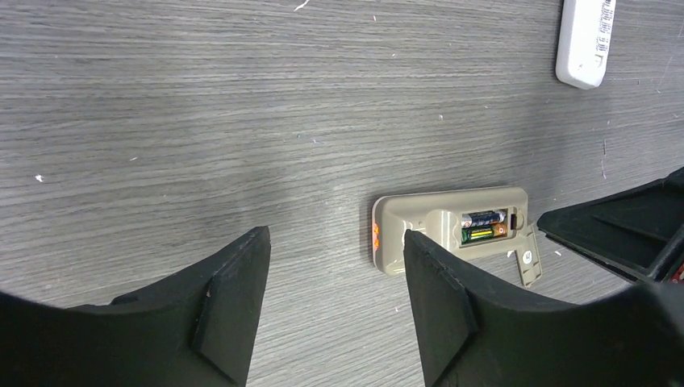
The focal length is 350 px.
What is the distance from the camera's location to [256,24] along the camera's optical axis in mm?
183

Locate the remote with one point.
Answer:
(419,222)

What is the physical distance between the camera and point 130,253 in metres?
0.166

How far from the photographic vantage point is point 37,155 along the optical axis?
5.83 inches

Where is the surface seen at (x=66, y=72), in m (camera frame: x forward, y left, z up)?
(0.150, 0.120, 0.053)

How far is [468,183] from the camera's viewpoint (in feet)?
0.849

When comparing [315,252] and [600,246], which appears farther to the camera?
[600,246]

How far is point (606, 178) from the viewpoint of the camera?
339mm

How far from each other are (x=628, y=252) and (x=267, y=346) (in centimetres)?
23.2

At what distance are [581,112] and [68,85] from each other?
37.5 cm

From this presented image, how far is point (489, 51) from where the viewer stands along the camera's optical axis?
10.10 inches

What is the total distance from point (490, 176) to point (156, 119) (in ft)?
0.751

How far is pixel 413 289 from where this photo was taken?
0.432ft

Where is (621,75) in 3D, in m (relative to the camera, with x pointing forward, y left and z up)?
(0.335, -0.272, 0.116)

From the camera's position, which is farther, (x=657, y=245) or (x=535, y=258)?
(x=535, y=258)

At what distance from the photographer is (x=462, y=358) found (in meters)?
0.080

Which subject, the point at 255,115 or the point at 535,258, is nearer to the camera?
the point at 255,115

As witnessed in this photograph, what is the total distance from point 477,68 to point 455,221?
11.5cm
